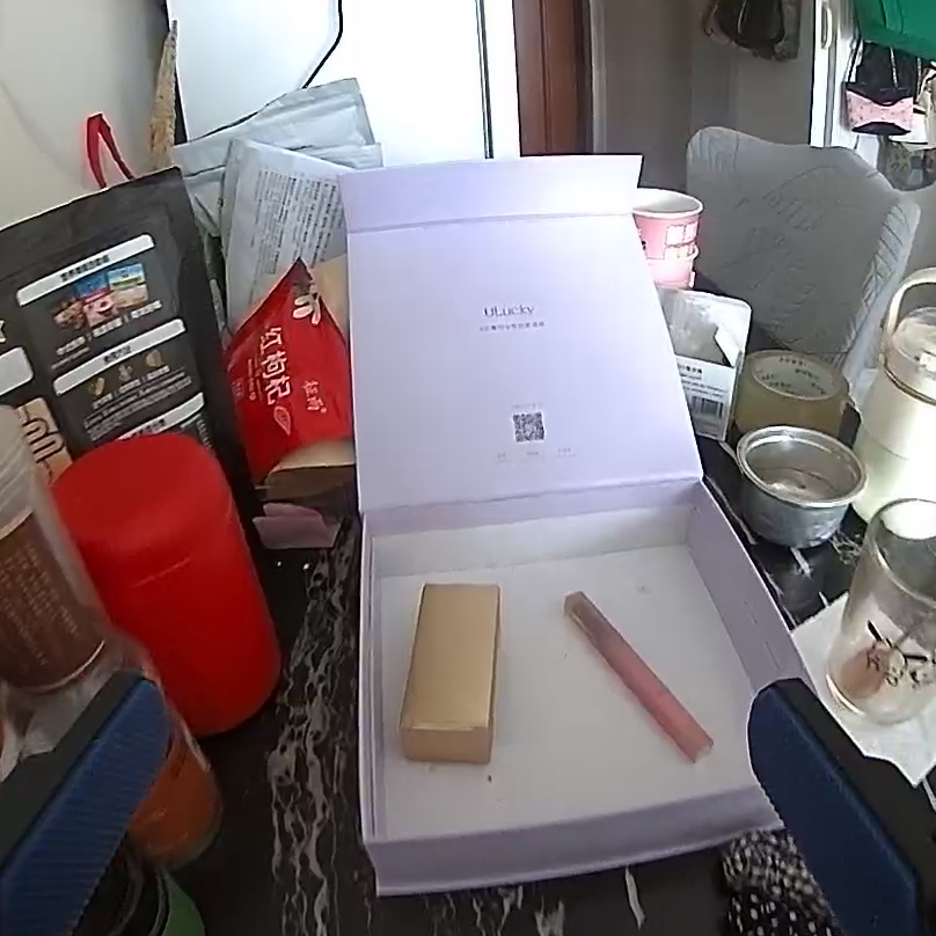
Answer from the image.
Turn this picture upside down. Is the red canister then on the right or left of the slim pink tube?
right
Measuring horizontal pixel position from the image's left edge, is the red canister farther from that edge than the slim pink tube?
no
